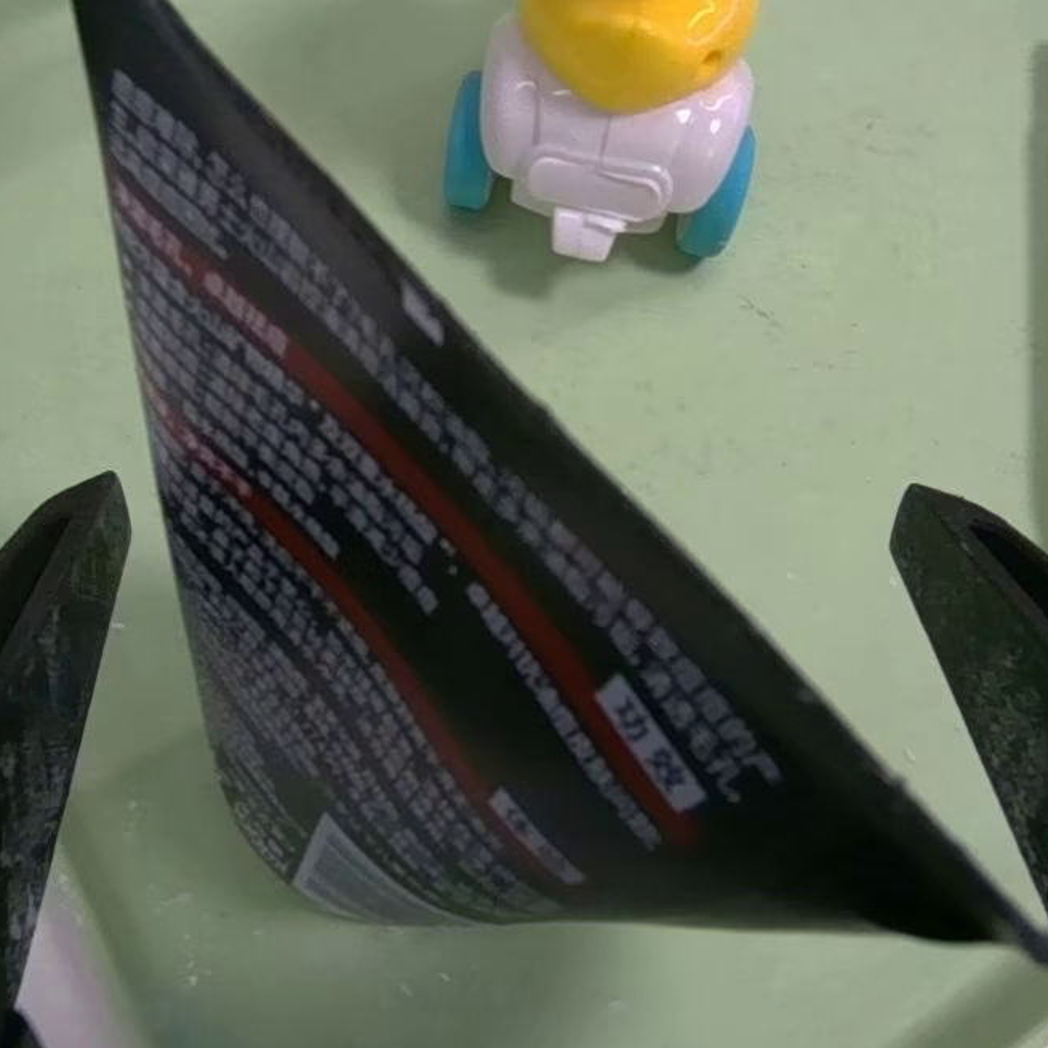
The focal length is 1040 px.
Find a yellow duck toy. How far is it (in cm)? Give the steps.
Pixel: (639, 28)
Edge pixels: (527, 37), (748, 37)
Size in the image = 748 − 527 = 221 px
True size ≈ 3.7 cm
Distance = focal length × true size / size in the image = 1040 × 3.7 / 221 = 17.4 cm
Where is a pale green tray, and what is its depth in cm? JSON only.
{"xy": [831, 367], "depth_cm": 20.0}
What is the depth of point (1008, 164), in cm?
22.0
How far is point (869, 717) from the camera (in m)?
0.17
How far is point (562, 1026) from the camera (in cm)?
15.5
